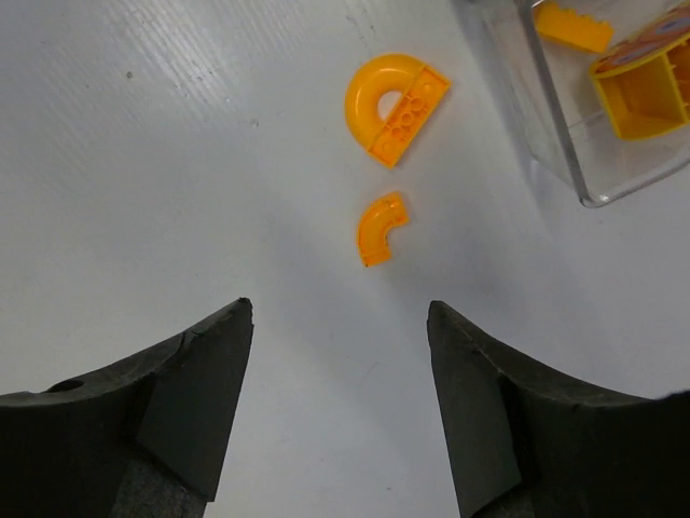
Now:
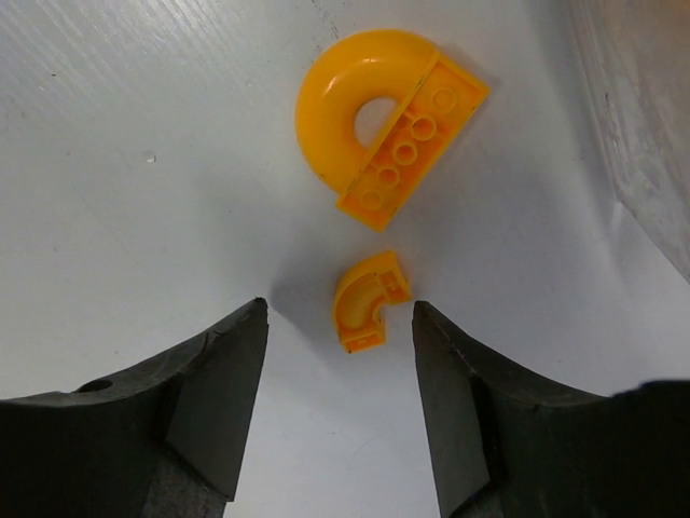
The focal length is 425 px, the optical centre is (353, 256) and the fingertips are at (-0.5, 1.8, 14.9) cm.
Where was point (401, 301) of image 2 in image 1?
[404, 225]
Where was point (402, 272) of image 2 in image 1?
[404, 208]
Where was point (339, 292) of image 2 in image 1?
[362, 217]
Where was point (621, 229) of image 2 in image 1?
[537, 178]
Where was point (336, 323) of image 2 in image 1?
[359, 241]
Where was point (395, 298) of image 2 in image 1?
[400, 223]
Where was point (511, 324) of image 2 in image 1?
[476, 250]
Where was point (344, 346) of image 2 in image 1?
[362, 260]
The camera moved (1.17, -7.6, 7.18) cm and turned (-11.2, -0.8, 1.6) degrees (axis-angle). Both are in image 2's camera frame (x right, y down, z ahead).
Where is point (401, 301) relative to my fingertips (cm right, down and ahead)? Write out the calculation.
Same point in image 1: (404, 225)
Lens distortion: small
With the camera's turn undone = (404, 225) rotated by (11.2, 0.8, -1.6) degrees = (410, 137)
Shift in y = 137 - 301 = -164 px
Pixels from centre = 137 - 256 = -119 px
Depth = (focal length × move down - pixels from centre × move ahead) / shift = (425 × (-7.6) - (-119) × 7.18) / (-164) = (-3230 - (-854.42)) / (-164) = -2375.58 / (-164) = 14.5 cm
Right of the camera = (x - centre x) × depth / focal length = (401 - 353) × 14.5 / 425 = 1.6 cm
Down from the camera = (y - centre y) × depth / focal length = (301 - 256) × 14.5 / 425 = 1.5 cm
From the fingertips = (right, down, depth) - fingertips = (1.6, 1.5, 14.5) - (-0.5, 1.8, 14.9) = (2.1, -0.3, -0.4) cm
Between the fingers? maybe
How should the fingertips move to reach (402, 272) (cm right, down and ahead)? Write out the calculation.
Same point in image 1: (404, 208)
Lens distortion: small
With the camera's turn undone = (404, 208) rotated by (11.2, 0.8, -1.6) degrees = (410, 119)
Shift in y = 119 - 272 = -153 px
Pixels from centre = 119 - 256 = -137 px
Depth = (focal length × move down - pixels from centre × move ahead) / shift = (425 × (-7.6) - (-137) × 7.18) / (-153) = (-3230 - (-983.66)) / (-153) = -2246.34 / (-153) = 14.7 cm
Right of the camera = (x - centre x) × depth / focal length = (402 - 353) × 14.7 / 425 = 1.7 cm
Down from the camera = (y - centre y) × depth / focal length = (272 - 256) × 14.7 / 425 = 0.6 cm
From the fingertips = (right, down, depth) - fingertips = (1.7, 0.6, 14.7) - (-0.5, 1.8, 14.9) = (2.2, -1.2, -0.2) cm
Between the fingers? maybe
